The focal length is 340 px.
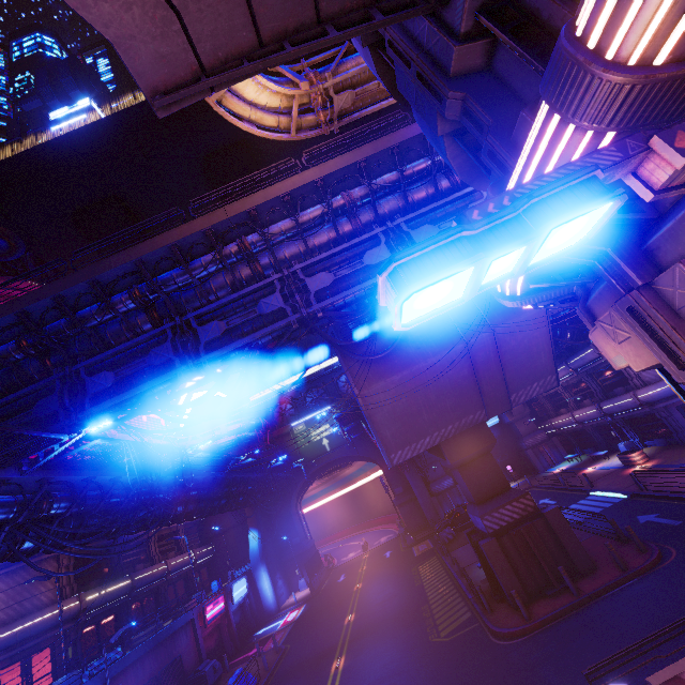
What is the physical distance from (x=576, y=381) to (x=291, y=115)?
115ft

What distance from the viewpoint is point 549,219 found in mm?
957

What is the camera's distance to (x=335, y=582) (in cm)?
3656

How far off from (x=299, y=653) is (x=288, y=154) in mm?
73572

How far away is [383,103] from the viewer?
1828 centimetres

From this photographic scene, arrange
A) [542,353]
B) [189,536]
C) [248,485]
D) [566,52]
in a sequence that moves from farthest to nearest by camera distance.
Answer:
[189,536] → [248,485] → [542,353] → [566,52]

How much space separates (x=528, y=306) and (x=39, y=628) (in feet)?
108

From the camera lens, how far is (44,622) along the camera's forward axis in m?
21.8

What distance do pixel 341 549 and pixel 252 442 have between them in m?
30.1

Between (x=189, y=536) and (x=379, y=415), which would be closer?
(x=379, y=415)

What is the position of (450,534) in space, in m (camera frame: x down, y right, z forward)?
(17.25, 9.66, 30.75)

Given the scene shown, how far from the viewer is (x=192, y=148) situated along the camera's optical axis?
59.4 m

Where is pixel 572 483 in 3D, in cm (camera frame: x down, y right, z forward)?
(1222, 1993, 2973)

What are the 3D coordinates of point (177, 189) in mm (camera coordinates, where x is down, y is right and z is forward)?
(-28667, -31081, 64375)

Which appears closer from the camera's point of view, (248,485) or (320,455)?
(248,485)

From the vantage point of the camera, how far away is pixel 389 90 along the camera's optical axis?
8148 mm

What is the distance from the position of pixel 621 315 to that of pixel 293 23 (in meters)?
5.51

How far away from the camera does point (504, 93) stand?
15.8ft

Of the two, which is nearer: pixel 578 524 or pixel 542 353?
pixel 542 353

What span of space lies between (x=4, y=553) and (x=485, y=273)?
1872 centimetres

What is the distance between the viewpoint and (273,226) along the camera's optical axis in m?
14.9

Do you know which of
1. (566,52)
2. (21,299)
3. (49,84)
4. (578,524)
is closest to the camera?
(566,52)

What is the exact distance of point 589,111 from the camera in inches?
103
